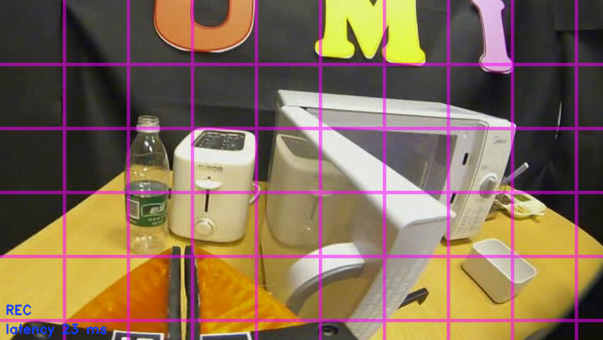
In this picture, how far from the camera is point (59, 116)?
62.1 cm
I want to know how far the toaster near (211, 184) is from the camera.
42.2 cm
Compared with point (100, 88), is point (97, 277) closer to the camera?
Yes
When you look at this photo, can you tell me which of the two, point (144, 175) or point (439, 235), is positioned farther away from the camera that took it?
Point (144, 175)
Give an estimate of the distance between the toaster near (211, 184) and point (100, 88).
52.1 cm
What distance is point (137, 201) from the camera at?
37.2 cm
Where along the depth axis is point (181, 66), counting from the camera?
71.0 cm
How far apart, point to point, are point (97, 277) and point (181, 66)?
60.2 cm
